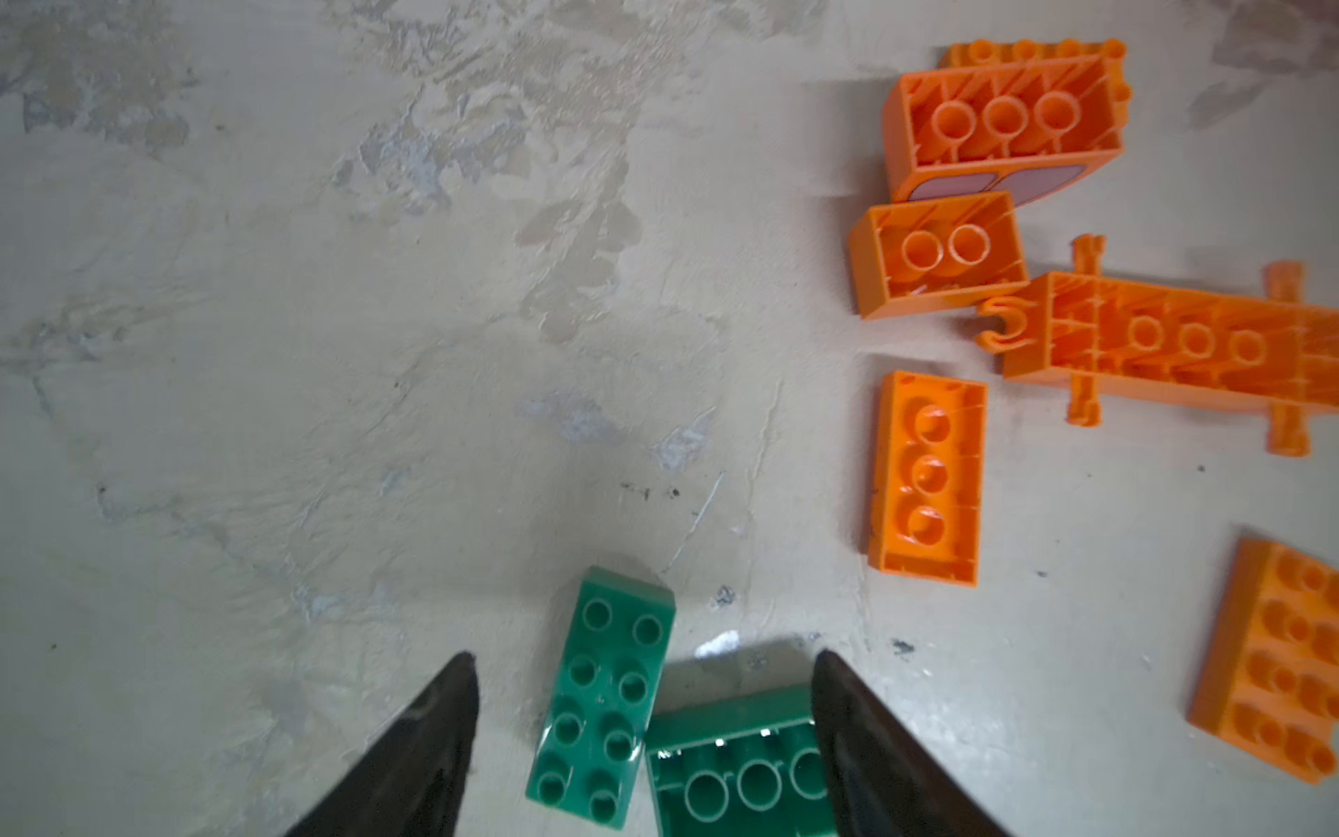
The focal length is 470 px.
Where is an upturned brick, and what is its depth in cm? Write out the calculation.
Pixel: (928, 478)
Edges: (921, 577), (932, 376)
Apparent size = sqrt((932 - 921)^2 + (577 - 376)^2) = 201 px
Physical size ≈ 6.4 cm
Distance from the camera = focal length * physical size / apparent size = 470 * 6.4 / 201 = 15.0 cm
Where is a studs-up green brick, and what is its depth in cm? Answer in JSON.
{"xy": [602, 696], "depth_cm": 14.6}
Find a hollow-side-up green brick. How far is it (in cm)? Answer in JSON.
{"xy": [731, 778], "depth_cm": 14.1}
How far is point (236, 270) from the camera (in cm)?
18.5
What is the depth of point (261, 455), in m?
0.18
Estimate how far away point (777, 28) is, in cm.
19.2
